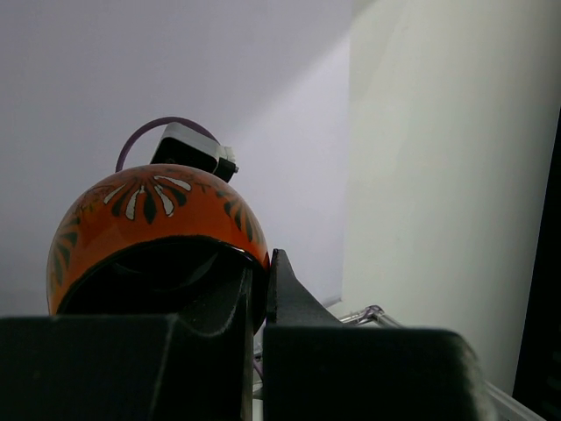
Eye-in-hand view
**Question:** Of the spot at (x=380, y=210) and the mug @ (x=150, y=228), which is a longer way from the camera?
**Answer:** the spot at (x=380, y=210)

